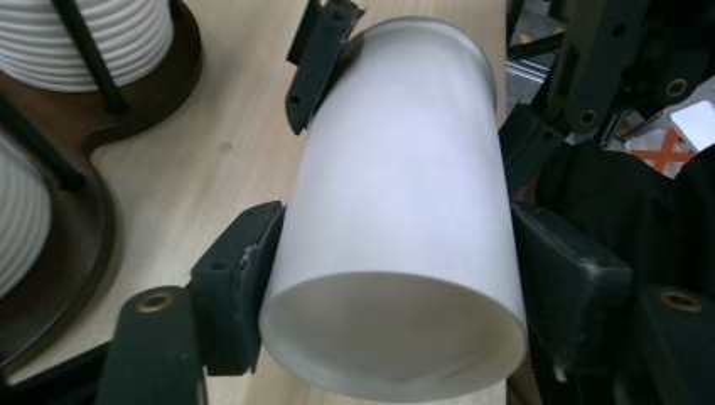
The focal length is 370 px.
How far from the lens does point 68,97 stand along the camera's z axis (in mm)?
153

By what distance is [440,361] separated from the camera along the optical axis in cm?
7.6

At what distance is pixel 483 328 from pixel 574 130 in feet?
0.240

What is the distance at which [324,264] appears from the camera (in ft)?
0.196

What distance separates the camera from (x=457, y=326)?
6.7cm

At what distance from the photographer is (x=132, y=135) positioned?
0.165 meters

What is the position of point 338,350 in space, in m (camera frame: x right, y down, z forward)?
(-0.004, 0.031, 0.076)

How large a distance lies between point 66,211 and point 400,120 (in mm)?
132

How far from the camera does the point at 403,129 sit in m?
0.075

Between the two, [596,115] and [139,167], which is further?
[139,167]

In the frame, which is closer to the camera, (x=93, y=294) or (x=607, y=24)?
(x=607, y=24)

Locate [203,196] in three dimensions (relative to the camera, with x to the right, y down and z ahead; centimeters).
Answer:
(-6.9, -0.3, 16.2)

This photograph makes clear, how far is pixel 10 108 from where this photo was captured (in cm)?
10.3

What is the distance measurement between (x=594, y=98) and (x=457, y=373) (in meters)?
0.083

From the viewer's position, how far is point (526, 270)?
77mm

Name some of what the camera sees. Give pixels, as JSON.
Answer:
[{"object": "dark wire holder", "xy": [159, 93]}]

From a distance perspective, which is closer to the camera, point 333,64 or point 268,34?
point 333,64

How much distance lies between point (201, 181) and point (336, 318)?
122 millimetres
